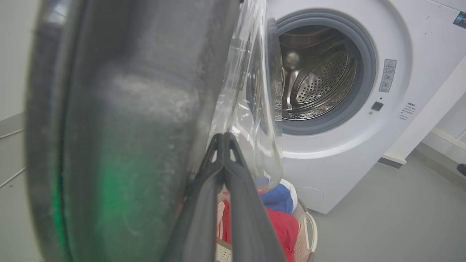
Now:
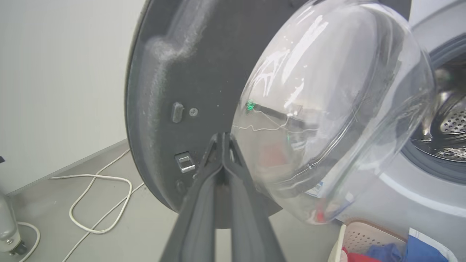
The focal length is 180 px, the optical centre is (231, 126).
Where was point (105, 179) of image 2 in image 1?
out of view
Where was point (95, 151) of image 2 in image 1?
out of view
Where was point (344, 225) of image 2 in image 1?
hidden
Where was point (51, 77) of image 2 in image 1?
out of view
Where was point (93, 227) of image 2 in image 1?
out of view
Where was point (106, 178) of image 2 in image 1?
out of view
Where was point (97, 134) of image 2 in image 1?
out of view
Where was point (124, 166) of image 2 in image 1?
out of view
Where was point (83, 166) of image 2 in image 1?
out of view
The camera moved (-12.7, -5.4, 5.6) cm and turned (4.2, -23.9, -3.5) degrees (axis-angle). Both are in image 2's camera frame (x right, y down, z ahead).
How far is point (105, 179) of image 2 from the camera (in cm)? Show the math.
Match in image 1: out of view, so can't triangulate
Depth ≈ 78.0 cm
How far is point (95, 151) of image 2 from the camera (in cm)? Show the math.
Match in image 1: out of view, so can't triangulate
Depth ≈ 89.8 cm
